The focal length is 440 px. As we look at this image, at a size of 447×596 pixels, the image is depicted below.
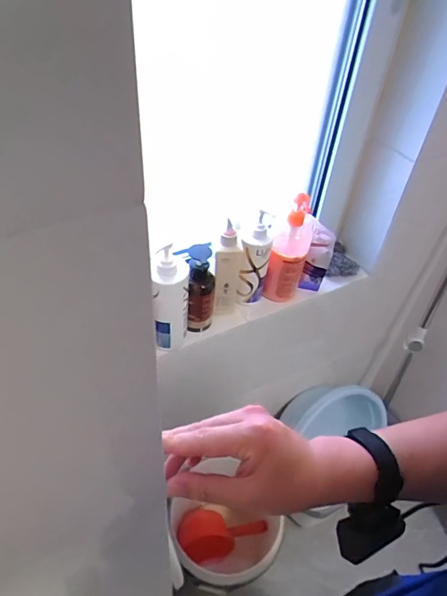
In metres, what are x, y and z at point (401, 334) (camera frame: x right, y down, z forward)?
(0.546, 0.112, 1.335)

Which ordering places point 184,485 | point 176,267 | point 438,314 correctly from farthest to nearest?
point 438,314 → point 176,267 → point 184,485

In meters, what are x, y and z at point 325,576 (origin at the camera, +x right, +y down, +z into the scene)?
(0.315, 0.857, 1.341)

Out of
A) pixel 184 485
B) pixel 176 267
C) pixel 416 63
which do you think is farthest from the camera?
pixel 416 63

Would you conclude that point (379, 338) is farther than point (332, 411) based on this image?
Yes

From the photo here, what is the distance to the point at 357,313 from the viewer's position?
4.216ft

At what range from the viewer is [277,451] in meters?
0.35

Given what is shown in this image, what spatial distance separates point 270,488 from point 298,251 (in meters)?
0.64

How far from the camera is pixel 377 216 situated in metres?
1.18

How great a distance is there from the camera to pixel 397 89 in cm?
85.3

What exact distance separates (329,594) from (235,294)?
1028mm

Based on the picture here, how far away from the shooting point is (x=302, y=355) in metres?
1.35

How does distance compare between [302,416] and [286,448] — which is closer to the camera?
[286,448]

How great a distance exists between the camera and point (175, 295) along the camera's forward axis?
0.75 m

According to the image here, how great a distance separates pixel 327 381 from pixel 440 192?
2.215ft

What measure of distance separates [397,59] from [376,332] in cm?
78.2

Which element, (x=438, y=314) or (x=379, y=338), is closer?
(x=438, y=314)

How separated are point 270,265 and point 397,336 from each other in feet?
2.11

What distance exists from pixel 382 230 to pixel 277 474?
99.8 cm

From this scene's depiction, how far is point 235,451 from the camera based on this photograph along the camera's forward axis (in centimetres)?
33.9

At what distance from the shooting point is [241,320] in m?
0.92

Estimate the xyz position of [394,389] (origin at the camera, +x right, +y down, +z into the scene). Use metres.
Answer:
(0.523, 0.280, 1.328)

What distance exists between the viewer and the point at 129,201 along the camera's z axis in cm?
15.9
